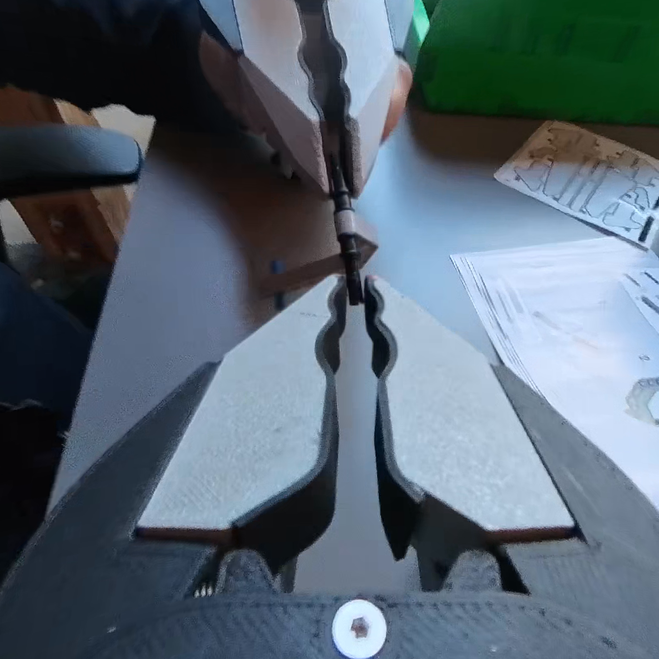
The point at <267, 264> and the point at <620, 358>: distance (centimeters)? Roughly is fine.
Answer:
19 cm
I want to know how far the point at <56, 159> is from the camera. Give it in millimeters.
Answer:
411 mm
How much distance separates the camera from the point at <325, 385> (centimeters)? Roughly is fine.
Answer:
9 cm
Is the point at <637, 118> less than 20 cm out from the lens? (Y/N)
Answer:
N
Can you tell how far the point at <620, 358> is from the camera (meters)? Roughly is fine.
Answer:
0.22 m
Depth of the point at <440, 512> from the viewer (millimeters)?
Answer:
66 mm
